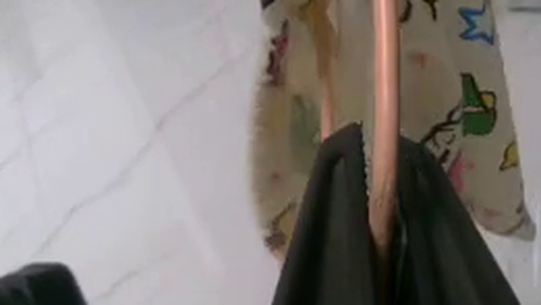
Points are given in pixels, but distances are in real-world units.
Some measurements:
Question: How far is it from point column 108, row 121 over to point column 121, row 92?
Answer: 14.5 cm.

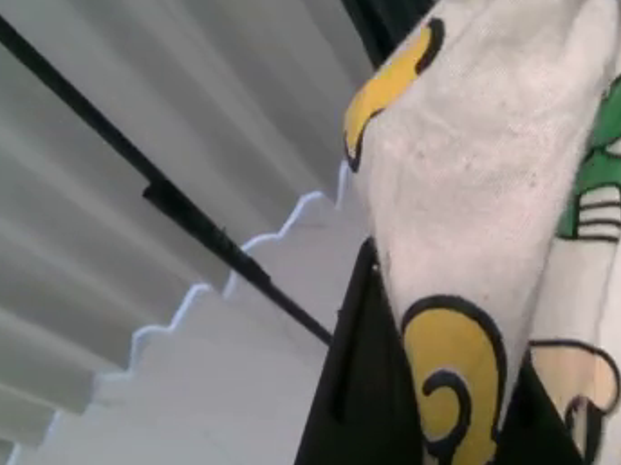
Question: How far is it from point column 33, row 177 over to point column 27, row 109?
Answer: 15.5 cm.

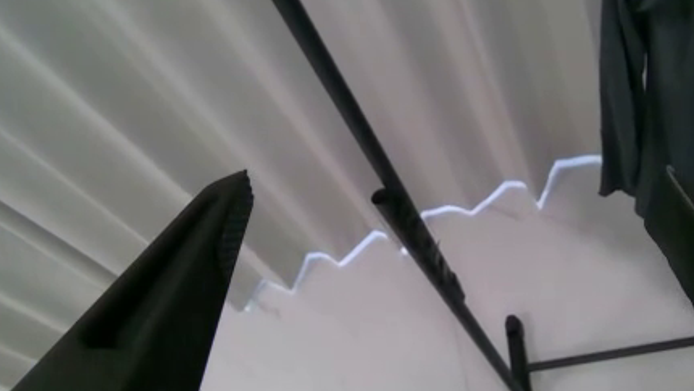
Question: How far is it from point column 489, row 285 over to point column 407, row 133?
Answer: 44.0 cm.

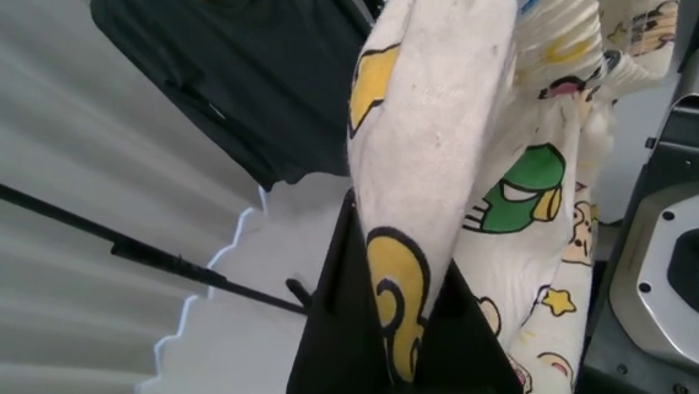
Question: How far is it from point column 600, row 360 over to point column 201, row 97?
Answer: 79.1 cm.

